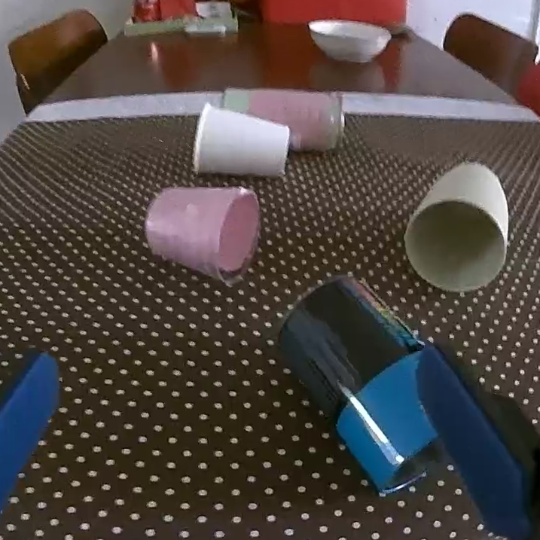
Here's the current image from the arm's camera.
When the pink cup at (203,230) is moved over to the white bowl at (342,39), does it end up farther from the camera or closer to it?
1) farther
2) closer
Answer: 1
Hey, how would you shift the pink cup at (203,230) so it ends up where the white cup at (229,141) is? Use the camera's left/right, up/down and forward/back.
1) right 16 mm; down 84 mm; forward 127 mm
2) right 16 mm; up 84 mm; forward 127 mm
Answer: 2
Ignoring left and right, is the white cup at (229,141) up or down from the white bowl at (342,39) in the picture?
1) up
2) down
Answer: 2
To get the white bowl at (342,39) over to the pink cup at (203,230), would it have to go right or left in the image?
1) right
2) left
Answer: 2
